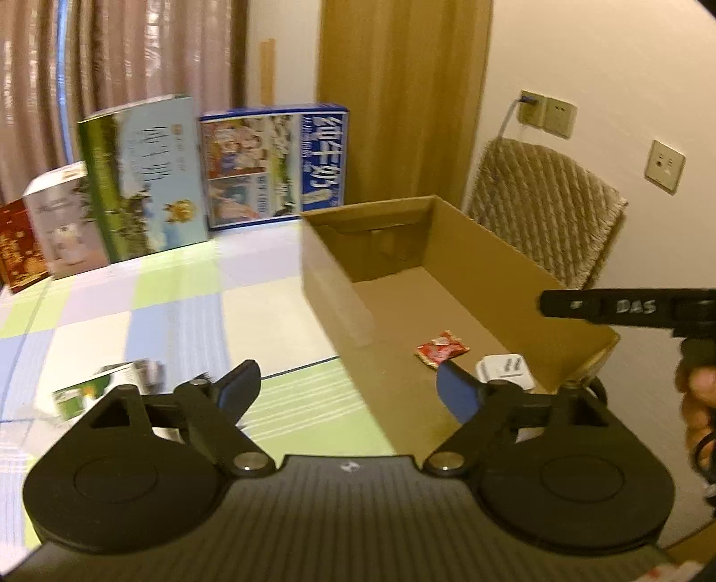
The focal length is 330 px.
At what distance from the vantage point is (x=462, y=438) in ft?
0.223

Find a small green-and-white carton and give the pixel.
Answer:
(104, 388)

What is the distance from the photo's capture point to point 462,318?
466 millimetres

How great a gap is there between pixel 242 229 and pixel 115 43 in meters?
1.143

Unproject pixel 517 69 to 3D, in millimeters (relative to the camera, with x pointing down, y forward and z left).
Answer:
(-576, 675, -451)

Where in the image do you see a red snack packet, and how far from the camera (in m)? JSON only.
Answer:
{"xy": [441, 349], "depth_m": 0.392}

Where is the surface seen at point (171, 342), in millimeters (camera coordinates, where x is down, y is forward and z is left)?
(76, 391, 234)

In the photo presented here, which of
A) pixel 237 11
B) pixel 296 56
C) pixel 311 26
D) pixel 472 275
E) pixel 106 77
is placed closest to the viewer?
pixel 472 275

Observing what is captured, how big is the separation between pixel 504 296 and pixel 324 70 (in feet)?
1.867

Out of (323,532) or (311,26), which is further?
(311,26)

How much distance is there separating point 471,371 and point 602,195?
0.509 metres

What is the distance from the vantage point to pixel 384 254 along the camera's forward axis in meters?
0.505

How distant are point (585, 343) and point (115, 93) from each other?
1624mm

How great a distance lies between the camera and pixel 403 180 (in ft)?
2.846

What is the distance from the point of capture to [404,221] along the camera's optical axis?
0.482 meters

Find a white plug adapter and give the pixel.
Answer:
(506,372)

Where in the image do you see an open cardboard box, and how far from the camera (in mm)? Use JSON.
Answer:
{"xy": [331, 287], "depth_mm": 349}

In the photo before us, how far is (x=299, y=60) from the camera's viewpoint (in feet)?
2.192

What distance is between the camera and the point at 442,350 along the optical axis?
391 mm

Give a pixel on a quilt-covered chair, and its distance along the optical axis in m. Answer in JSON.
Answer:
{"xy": [551, 211], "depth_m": 0.672}

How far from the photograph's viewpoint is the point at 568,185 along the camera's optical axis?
2.028ft

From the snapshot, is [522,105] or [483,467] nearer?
[483,467]
